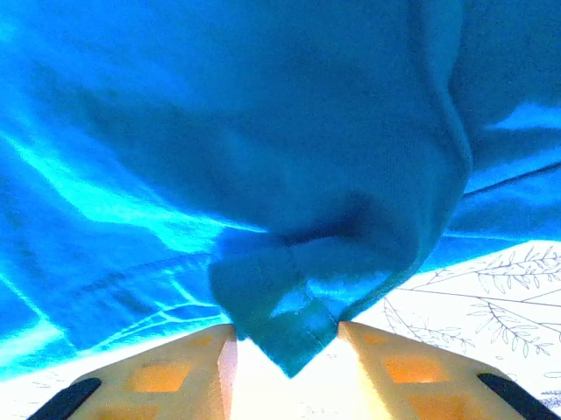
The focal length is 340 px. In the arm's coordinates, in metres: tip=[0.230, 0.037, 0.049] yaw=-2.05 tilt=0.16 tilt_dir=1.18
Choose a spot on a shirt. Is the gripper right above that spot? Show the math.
Shirt: at (280, 325)
Where the gripper would land: (294, 302)
Offset right in the picture: about -0.004 m
Offset up in the picture: about -0.008 m
Picture right, in the arm's axes = (cos(yaw), sin(yaw)) = (cos(-2.05), sin(-2.05)) = (-0.461, -0.887)
Picture up, in the arm's axes = (-sin(yaw), cos(yaw)) = (0.887, -0.461)
Move = offset right * picture right + offset up * picture up = -0.004 * (-0.461, -0.887) + (-0.008) * (0.887, -0.461) = (-0.005, 0.007) m
Goal = tip + move = (0.230, 0.037) + (-0.005, 0.007) = (0.225, 0.044) m
Distance to move = sqrt((-0.005)^2 + 0.007^2) = 0.009 m
Lined up (within 0.02 m)? 0.009 < 0.02, so yes
